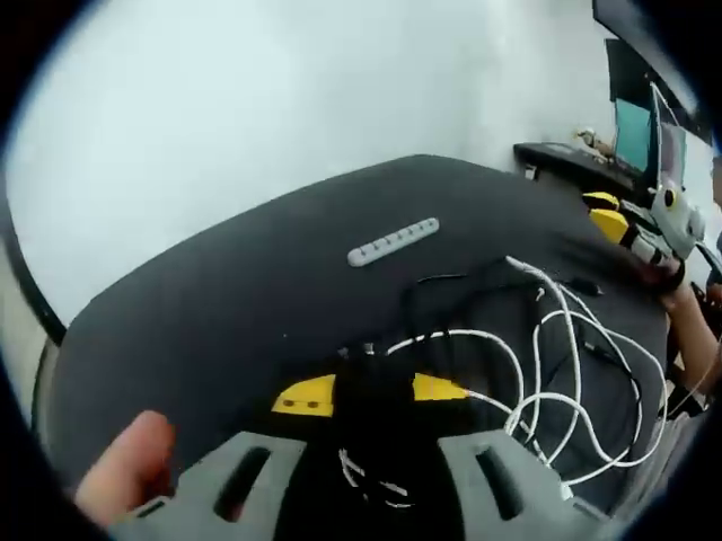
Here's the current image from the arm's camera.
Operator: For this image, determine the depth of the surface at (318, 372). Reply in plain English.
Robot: The camera sees the surface at (318, 372) at a depth of 0.158 metres.
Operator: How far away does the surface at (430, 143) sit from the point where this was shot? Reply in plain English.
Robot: The surface at (430, 143) lies at roughly 0.643 metres from the camera.
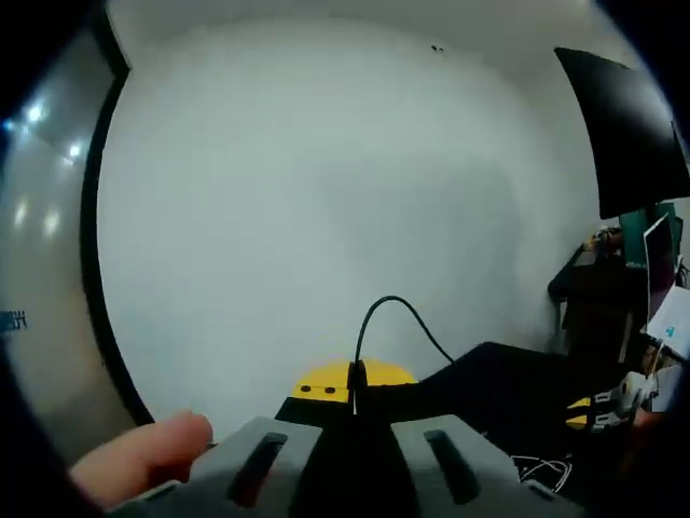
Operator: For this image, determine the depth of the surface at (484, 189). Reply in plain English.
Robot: The camera sees the surface at (484, 189) at a depth of 0.791 metres.
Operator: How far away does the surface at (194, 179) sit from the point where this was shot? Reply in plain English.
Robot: The surface at (194, 179) lies at roughly 0.485 metres from the camera.
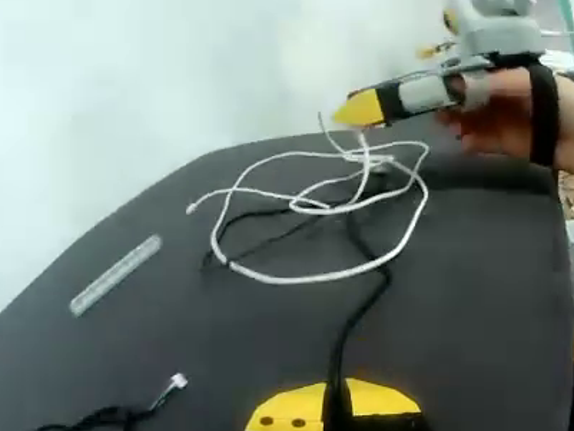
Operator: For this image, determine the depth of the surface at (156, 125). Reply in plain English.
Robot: The camera sees the surface at (156, 125) at a depth of 0.618 metres.
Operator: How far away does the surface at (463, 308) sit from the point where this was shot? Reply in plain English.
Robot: The surface at (463, 308) lies at roughly 0.126 metres from the camera.
